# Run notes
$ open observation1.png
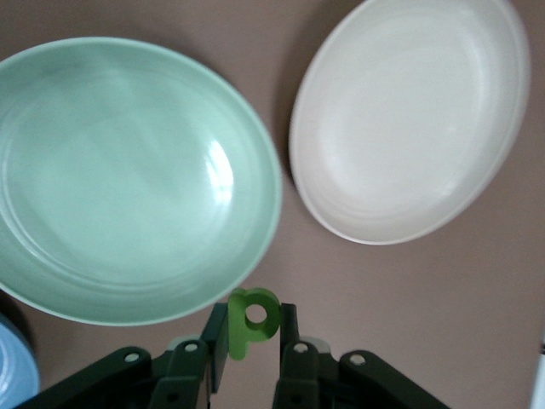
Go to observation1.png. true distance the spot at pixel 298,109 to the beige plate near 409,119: 11 cm
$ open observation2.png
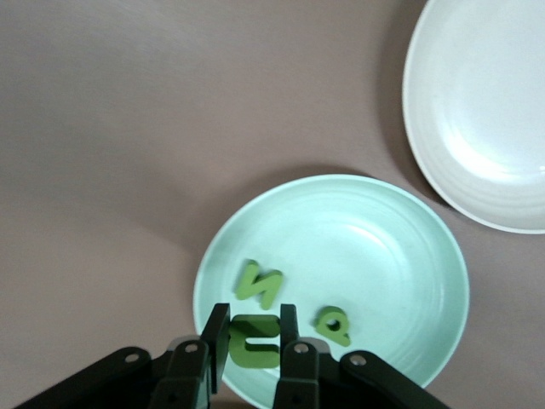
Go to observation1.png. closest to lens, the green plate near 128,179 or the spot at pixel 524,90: the green plate near 128,179
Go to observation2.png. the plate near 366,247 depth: 25 cm
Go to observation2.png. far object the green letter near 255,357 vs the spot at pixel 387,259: the spot at pixel 387,259
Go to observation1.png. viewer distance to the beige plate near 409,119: 28 cm
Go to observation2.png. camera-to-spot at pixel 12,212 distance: 25 cm
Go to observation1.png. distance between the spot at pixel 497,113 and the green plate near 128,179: 31 cm
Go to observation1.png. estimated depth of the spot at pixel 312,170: 27 cm
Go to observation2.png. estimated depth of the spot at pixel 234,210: 25 cm
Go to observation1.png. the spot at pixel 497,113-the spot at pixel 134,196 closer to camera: the spot at pixel 134,196
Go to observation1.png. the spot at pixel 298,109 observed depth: 24 cm
